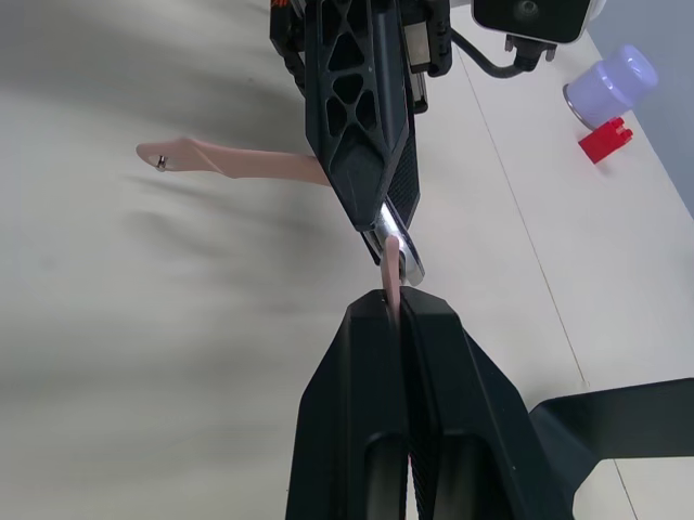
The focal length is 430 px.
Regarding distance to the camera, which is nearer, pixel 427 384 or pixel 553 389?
pixel 427 384

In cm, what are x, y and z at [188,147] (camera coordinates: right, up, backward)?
(-5.8, 4.0, -15.2)

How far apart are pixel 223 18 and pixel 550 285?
295mm

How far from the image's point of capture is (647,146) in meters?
0.579

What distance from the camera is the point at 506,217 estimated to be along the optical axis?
1.104ft

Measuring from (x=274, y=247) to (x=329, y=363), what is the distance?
0.467ft

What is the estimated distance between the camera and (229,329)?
17.9 cm

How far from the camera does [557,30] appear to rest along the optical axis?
0.497ft

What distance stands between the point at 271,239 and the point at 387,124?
11.2 cm

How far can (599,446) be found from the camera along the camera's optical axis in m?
0.237

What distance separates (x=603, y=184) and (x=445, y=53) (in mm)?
386

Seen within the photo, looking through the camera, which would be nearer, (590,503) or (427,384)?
(427,384)

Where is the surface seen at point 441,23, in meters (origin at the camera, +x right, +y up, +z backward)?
(0.031, 0.080, -0.143)

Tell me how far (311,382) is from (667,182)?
657 mm

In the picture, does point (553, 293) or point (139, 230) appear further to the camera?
point (553, 293)

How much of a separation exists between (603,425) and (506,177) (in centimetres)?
21.0

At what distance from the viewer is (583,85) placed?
494mm

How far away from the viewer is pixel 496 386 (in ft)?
0.219

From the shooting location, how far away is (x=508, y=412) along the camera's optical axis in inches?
2.47

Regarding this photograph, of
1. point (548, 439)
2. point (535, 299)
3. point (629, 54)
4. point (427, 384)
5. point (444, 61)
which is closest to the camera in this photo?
point (427, 384)

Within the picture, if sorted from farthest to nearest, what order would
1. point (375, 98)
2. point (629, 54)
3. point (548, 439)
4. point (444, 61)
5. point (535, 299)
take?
point (629, 54), point (535, 299), point (548, 439), point (444, 61), point (375, 98)

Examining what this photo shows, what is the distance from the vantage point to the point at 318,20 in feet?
0.386

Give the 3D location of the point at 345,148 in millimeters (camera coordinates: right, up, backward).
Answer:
(-1, 30, -113)
